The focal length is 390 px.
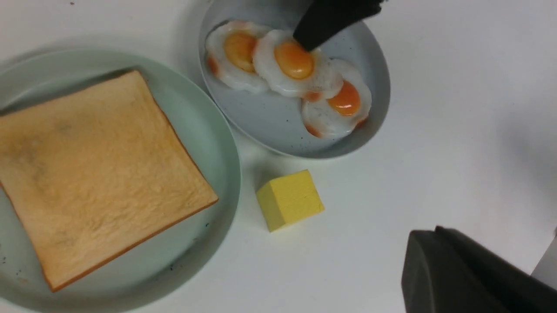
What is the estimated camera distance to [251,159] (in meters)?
0.33

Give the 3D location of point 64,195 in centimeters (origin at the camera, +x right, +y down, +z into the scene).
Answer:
(-13.7, 2.2, 25.1)

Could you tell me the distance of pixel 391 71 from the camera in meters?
0.42

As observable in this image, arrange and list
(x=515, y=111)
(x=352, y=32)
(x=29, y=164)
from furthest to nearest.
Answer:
(x=515, y=111)
(x=352, y=32)
(x=29, y=164)

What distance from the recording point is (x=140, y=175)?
0.896 ft

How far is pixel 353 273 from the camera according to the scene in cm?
32.6

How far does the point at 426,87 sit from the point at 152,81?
0.29m

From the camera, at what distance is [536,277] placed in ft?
1.30

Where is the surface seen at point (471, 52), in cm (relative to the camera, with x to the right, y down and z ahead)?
(23.2, -13.2, 48.2)

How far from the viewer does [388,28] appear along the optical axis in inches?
17.50

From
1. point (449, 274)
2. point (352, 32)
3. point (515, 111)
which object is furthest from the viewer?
point (515, 111)

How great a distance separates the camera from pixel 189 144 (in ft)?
1.02

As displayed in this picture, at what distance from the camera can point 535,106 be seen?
1.614 feet

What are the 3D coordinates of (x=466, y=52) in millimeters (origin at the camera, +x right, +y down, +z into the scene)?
(225, -132, 479)

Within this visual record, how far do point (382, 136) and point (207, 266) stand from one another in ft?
0.69

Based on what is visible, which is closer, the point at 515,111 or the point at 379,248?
the point at 379,248

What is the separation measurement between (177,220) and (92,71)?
130 mm

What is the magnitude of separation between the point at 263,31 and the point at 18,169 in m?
0.23

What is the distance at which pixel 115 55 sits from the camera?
29.6 cm

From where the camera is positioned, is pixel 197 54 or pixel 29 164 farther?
pixel 197 54

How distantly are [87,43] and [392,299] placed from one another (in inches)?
12.74

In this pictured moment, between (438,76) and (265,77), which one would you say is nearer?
(265,77)
